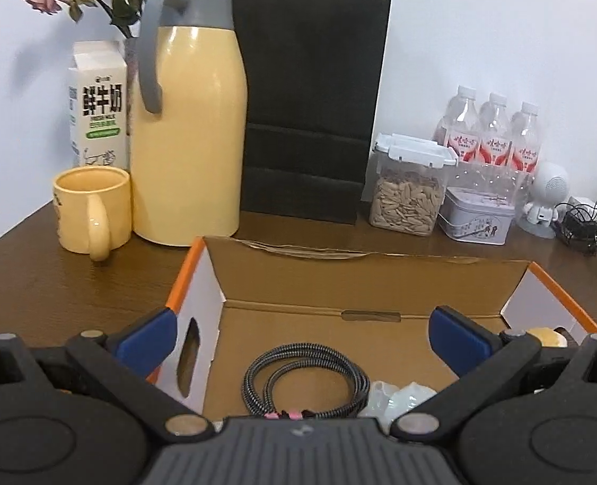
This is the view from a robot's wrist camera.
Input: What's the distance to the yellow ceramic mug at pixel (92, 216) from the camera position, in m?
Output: approx. 0.360 m
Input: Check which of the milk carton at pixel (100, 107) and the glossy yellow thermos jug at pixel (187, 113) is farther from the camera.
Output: the milk carton
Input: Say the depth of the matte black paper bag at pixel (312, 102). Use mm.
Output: approx. 521 mm
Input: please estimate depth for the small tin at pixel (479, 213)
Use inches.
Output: approx. 21.9 in
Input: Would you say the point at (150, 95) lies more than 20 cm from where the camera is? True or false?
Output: true
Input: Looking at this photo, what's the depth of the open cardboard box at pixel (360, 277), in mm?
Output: approx. 359 mm
